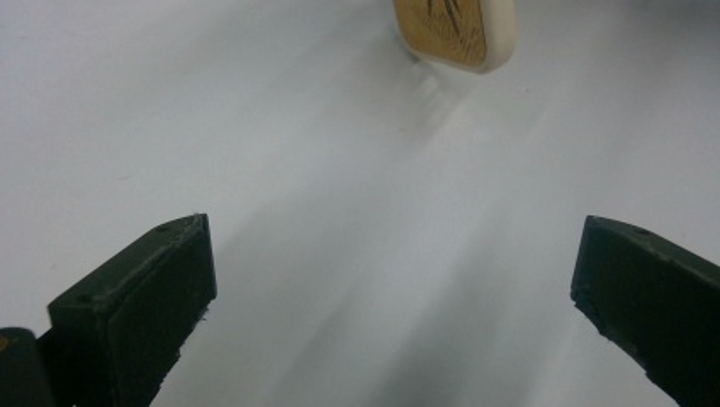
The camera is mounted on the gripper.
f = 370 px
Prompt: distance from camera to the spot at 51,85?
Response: Around 20.9 cm.

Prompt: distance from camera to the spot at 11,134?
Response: Around 19.1 cm.

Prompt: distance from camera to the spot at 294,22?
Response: Around 22.8 cm.

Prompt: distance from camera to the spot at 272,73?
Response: Around 20.7 cm.

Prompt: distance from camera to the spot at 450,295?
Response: Around 14.3 cm.

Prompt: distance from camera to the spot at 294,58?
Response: Around 21.2 cm.

